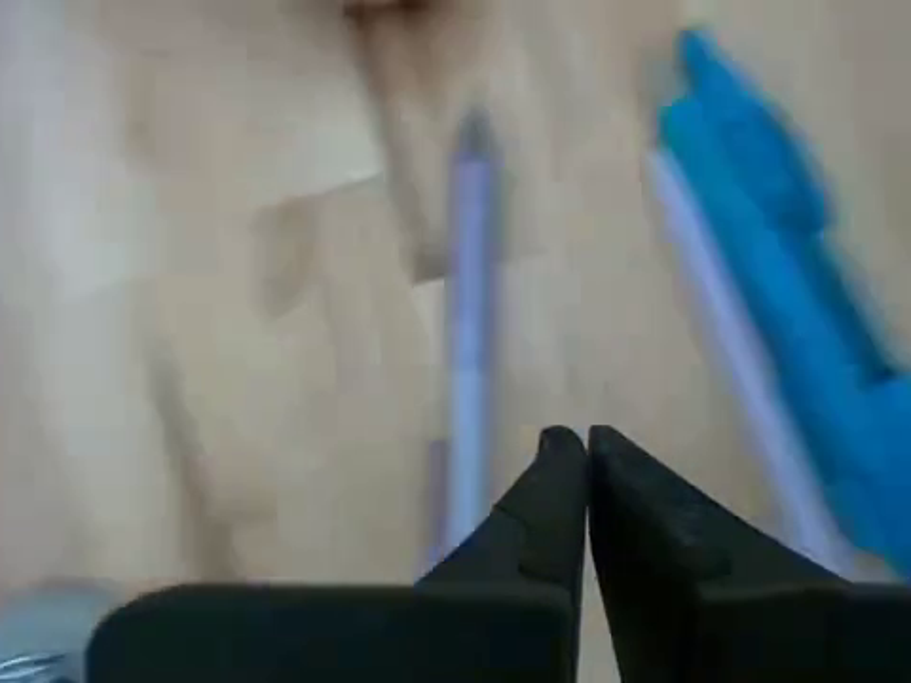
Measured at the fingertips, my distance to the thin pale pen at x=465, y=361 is 6 cm.
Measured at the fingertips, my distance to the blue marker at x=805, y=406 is 6 cm.
